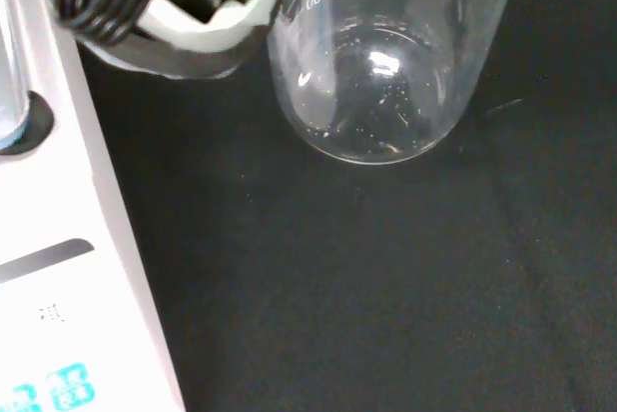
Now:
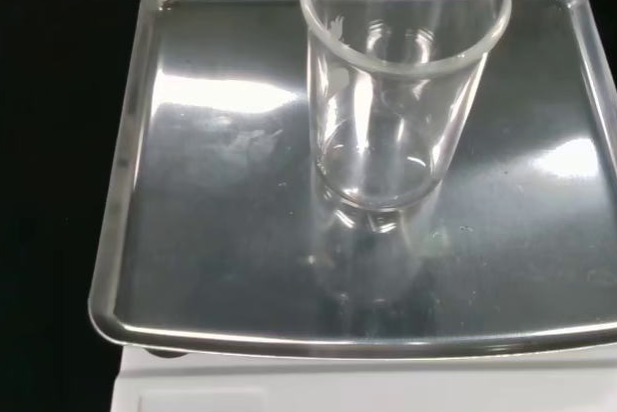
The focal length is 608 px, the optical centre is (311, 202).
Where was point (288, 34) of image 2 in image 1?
out of view
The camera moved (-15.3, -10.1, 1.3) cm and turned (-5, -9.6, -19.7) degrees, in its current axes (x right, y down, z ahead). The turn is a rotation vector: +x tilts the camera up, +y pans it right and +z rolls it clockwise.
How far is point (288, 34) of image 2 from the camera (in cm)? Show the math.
Match in image 1: out of view, so can't triangulate
Depth: about 25.5 cm
